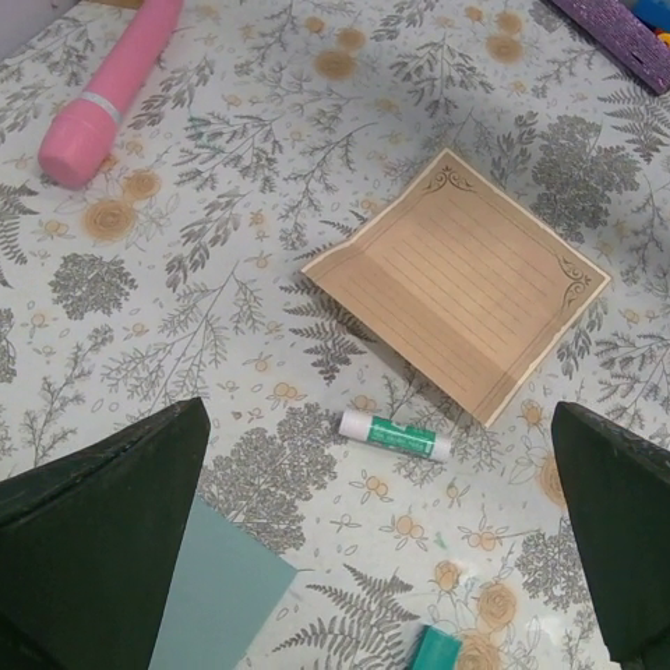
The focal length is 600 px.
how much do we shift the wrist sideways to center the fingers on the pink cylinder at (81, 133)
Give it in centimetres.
left 23.3 centimetres
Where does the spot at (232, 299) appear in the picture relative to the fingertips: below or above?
above
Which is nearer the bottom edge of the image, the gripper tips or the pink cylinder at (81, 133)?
the gripper tips
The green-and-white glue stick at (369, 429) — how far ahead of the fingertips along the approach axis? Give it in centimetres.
approximately 14.6 centimetres
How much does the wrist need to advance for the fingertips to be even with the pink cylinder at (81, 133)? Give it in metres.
approximately 0.340 metres
